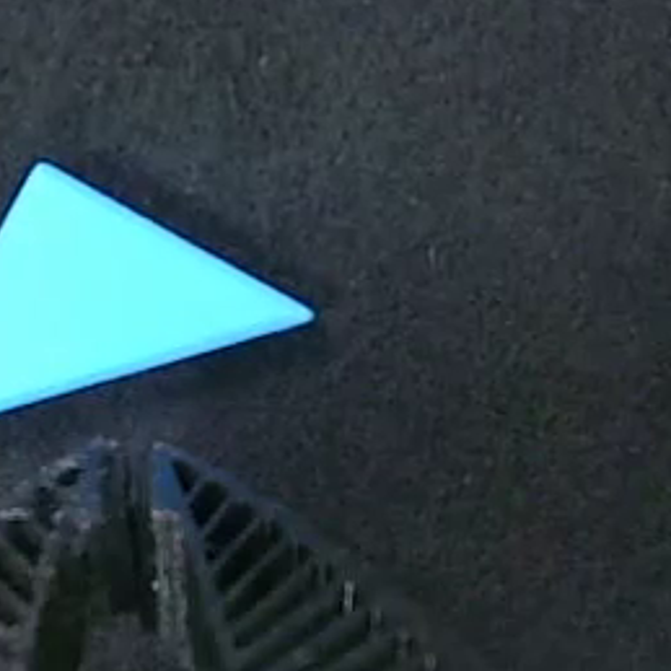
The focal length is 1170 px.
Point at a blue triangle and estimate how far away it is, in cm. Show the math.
Pixel: (84, 296)
Opposite edges: (40, 163), (103, 379)
Apparent span = √((103 − 40)² + (379 − 163)²) = 225 px
Physical span ≈ 2.4 cm
Depth = focal length × physical span ÷ apparent span = 1170 × 2.4 ÷ 225 = 12.5 cm
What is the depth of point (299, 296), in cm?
13.4
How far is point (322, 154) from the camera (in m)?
0.133
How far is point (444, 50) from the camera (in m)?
0.133
